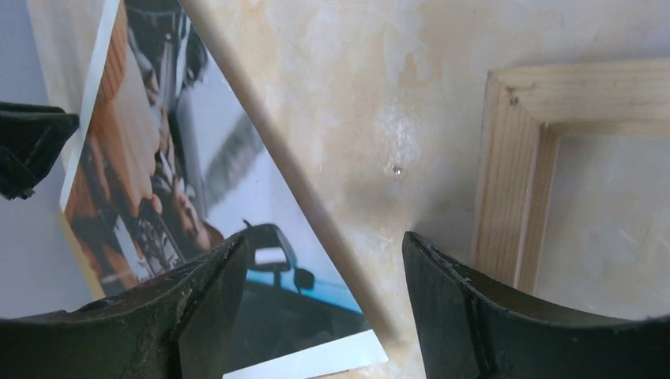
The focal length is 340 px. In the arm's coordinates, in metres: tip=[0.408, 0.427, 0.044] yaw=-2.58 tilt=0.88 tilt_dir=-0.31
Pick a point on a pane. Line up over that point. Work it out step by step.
Pane: at (604, 276)
Going straight down, the gripper lands at: (353, 226)
Gap right in the picture ≈ 0.097 m
Gap up in the picture ≈ 0.004 m
Picture right, in the arm's axes = (cos(yaw), sin(yaw)) = (cos(-2.58), sin(-2.58)) = (-0.846, -0.533)
Picture up, in the arm's axes = (-sin(yaw), cos(yaw)) = (0.533, -0.846)
Move = gap right × picture right + gap up × picture up = 0.097 × (-0.846, -0.533) + 0.004 × (0.533, -0.846) = (-0.080, -0.055) m
New position = tip + move = (0.408, 0.427) + (-0.080, -0.055) = (0.328, 0.372) m
Distance to move = √((-0.080)² + (-0.055)²) = 0.097 m
Already lined up (within 0.02 m)? 0.097 ≥ 0.02, so no
